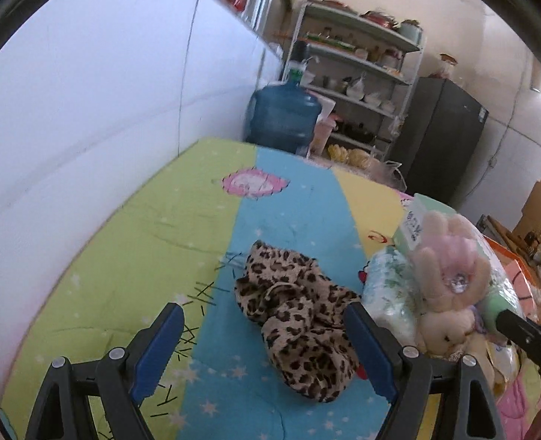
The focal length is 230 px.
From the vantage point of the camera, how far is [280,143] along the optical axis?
2.802 feet

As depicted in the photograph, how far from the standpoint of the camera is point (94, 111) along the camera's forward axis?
128 mm

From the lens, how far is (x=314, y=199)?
275 mm

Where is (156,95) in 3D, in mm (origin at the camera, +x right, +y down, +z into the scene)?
(-129, -148, 213)

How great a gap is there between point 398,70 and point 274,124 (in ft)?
5.528

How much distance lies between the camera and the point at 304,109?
782mm

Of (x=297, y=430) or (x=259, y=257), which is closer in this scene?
(x=297, y=430)

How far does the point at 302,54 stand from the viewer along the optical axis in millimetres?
689

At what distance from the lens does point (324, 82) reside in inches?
64.32

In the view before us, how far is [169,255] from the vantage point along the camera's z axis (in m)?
0.162

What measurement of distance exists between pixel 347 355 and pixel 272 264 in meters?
0.073

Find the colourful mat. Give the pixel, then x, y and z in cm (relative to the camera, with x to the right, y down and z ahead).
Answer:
[148, 243], at (-9.9, 1.7, 16.7)

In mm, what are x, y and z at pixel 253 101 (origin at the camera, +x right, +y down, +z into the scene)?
(-63, -456, 794)

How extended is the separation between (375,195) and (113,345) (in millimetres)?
370

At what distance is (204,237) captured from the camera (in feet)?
0.611

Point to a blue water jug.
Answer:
(283, 116)

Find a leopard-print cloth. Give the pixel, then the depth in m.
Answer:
(298, 318), 0.112 m

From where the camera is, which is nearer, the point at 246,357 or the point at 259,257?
the point at 246,357

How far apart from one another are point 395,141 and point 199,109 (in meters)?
2.122

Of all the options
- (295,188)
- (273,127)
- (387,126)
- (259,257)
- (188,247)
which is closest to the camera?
(259,257)
